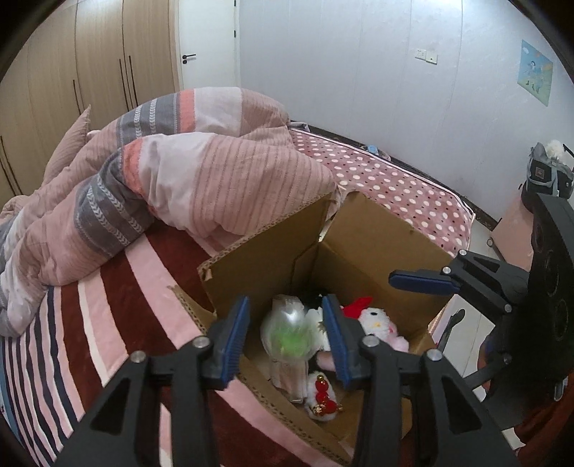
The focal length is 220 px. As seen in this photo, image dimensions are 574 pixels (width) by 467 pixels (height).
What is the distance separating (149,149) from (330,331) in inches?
14.92

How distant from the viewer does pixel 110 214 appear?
306 mm

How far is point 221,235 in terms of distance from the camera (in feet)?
1.303

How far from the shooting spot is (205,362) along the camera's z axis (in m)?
0.071

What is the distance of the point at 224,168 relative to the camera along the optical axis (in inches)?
11.92

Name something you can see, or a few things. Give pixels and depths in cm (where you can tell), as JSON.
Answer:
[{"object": "striped sheet", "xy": [90, 316]}, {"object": "red bow", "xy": [357, 308], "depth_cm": 20.5}, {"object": "open cardboard box", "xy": [273, 259], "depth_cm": 18.6}]

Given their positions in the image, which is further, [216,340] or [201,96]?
[201,96]

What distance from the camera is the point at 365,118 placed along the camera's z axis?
162.4 cm

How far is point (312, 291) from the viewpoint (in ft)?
0.934

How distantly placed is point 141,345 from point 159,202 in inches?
9.40

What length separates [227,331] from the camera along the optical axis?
0.089 meters

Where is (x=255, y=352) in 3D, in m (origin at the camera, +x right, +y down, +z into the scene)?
(-0.039, 0.139, 0.254)

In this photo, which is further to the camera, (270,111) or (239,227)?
(270,111)

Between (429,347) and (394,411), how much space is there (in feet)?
0.562

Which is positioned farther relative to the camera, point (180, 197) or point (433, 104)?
point (433, 104)

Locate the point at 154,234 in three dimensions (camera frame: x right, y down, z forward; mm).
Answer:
(-278, -18, 404)

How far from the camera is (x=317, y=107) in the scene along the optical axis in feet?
6.170

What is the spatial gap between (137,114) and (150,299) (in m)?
0.450
